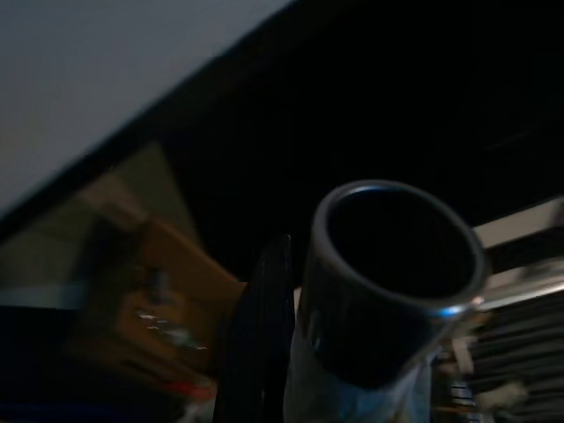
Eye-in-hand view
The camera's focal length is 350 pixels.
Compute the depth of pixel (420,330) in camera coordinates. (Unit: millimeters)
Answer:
Looks like 71 millimeters.
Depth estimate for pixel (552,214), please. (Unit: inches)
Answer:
34.4 inches.
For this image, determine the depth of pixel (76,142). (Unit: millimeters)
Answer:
It's about 270 millimeters away.
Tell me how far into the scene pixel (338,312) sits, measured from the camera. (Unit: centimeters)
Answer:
I'd say 8.0 centimeters.
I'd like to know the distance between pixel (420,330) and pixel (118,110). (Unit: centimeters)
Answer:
I get 24.9 centimeters.
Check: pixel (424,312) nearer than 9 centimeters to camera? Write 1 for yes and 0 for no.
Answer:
1
